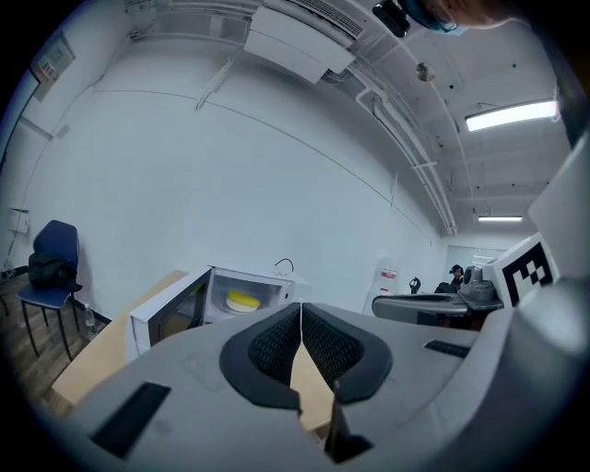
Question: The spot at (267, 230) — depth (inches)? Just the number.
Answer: 41.2

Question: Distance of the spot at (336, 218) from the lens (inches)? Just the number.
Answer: 52.7

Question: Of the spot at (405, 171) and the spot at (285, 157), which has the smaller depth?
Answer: spot at (285, 157)

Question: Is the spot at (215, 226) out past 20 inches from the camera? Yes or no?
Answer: Yes

